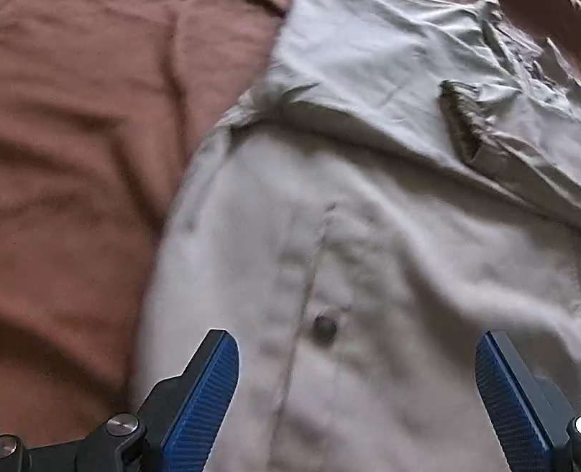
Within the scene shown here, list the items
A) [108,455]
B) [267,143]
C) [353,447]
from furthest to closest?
[267,143] > [353,447] > [108,455]

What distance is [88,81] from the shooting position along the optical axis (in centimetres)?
29.3

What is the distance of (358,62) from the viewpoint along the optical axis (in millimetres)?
392

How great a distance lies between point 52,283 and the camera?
0.21 meters

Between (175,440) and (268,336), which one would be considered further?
(268,336)

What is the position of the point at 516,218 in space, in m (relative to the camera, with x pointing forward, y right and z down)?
(0.347, 0.194, -0.014)

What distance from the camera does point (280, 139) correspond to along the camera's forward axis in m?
0.31

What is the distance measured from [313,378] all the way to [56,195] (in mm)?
181

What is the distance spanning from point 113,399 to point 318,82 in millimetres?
267

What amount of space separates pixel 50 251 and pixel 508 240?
0.33 metres

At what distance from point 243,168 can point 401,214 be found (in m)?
0.11

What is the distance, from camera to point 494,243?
32.0 centimetres

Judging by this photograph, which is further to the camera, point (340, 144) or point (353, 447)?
point (340, 144)

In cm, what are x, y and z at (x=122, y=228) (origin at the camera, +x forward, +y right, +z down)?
(24.4, -9.8, -0.4)

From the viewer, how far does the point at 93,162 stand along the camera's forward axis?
0.26 m

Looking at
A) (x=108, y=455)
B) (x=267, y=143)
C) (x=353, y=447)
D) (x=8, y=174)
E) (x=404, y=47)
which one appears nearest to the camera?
(x=108, y=455)

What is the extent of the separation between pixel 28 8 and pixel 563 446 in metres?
0.46

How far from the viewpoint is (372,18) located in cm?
45.1

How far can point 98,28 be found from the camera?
0.33m

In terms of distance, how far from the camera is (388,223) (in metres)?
0.29

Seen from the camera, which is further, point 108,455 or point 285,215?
point 285,215

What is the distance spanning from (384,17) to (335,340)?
1.267 ft

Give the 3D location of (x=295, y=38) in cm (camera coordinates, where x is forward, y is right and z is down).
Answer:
(37.7, 0.1, -18.0)
